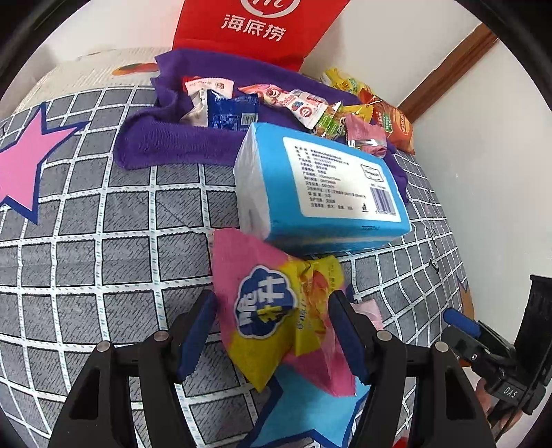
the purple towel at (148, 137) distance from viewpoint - 13 cm
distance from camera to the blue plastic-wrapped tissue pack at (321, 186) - 13 cm
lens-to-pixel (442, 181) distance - 49 cm
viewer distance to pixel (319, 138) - 16 cm
